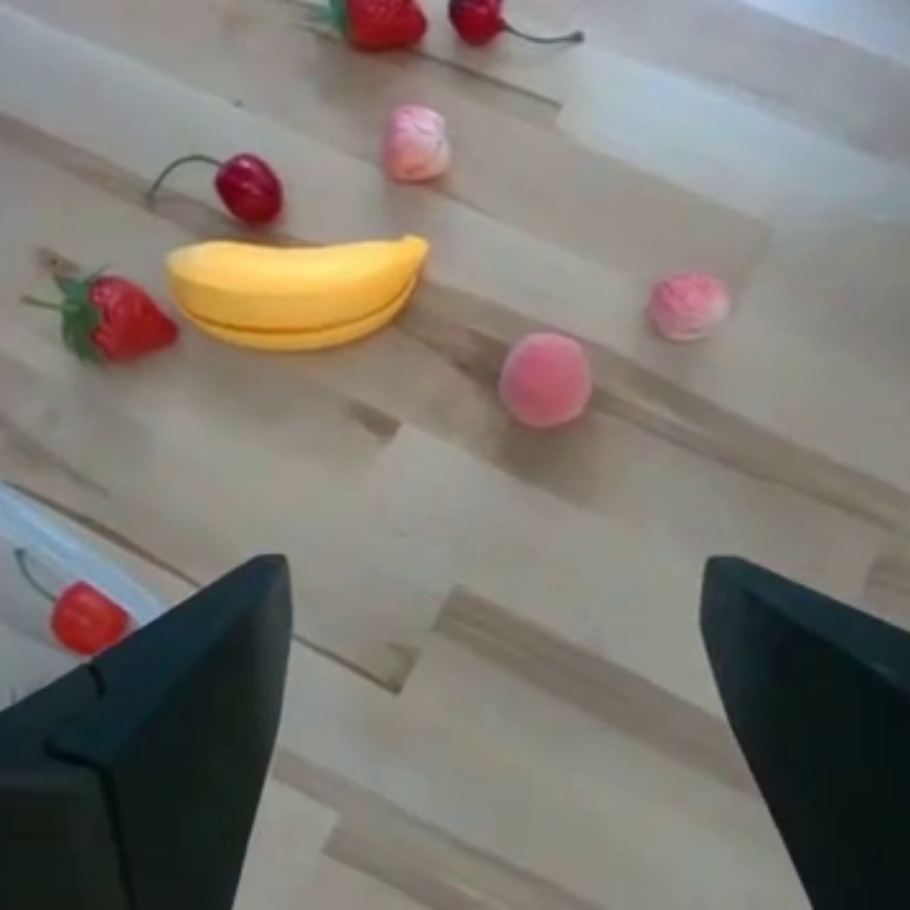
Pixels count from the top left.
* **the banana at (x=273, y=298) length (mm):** 85
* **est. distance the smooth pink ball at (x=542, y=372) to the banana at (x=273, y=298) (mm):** 97
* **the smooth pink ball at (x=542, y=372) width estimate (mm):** 31
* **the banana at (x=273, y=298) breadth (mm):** 36
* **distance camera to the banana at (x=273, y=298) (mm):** 289
